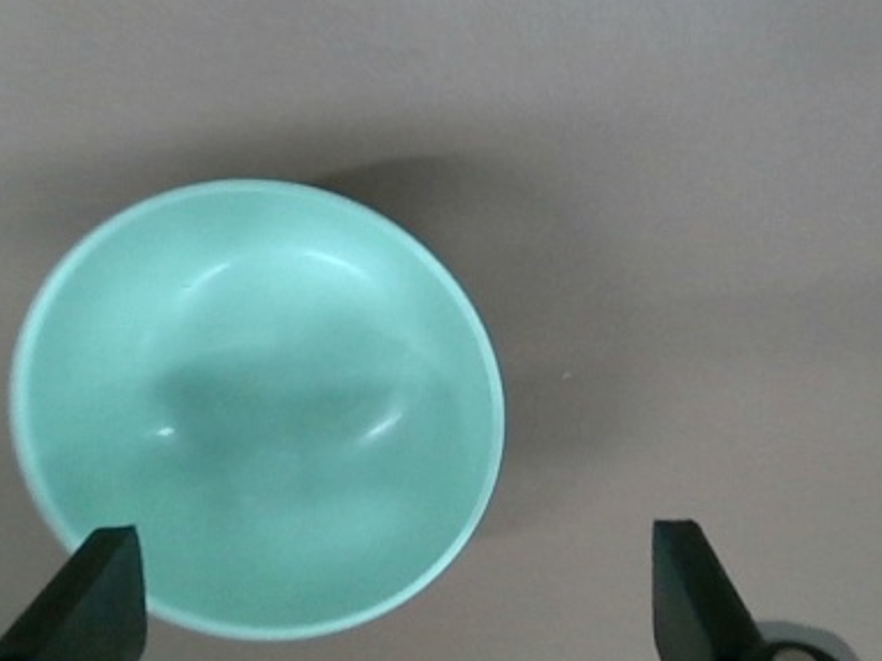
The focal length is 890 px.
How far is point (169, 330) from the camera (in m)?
0.27
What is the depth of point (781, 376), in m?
0.29
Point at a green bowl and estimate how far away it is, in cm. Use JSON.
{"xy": [254, 376], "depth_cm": 27.7}
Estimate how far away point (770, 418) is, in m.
0.29
